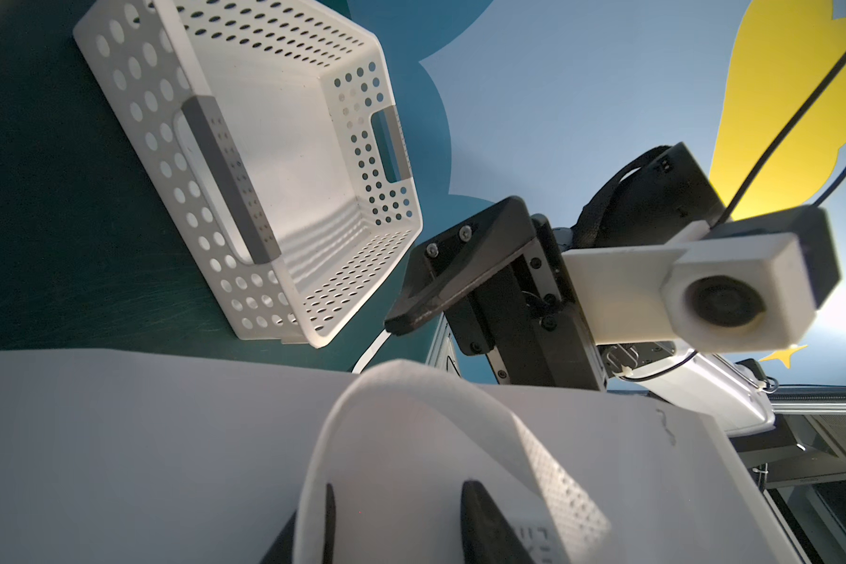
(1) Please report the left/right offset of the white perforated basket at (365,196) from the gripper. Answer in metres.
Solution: left 0.048
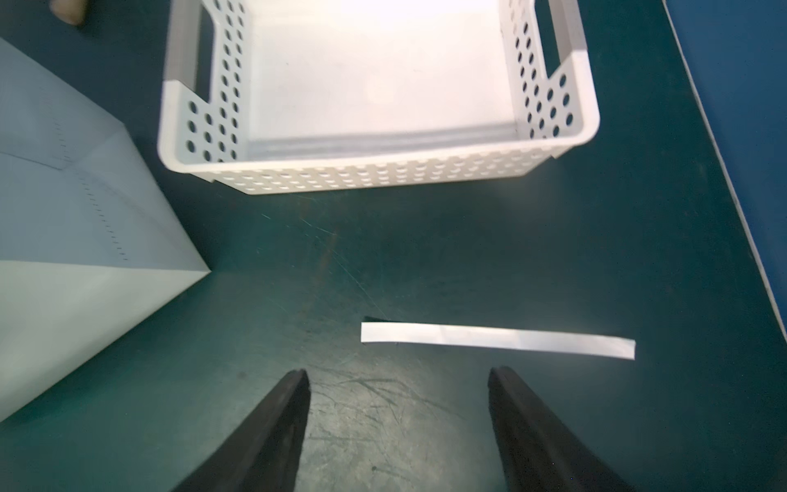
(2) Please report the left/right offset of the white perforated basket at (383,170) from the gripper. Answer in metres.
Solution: left 0.013
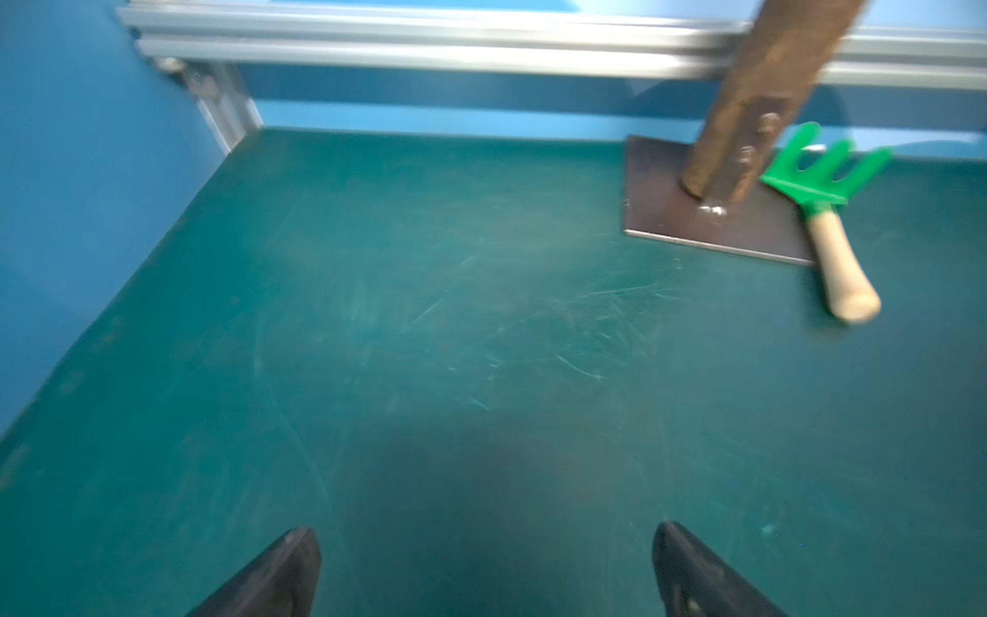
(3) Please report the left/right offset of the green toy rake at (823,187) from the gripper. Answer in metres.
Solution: right 0.264
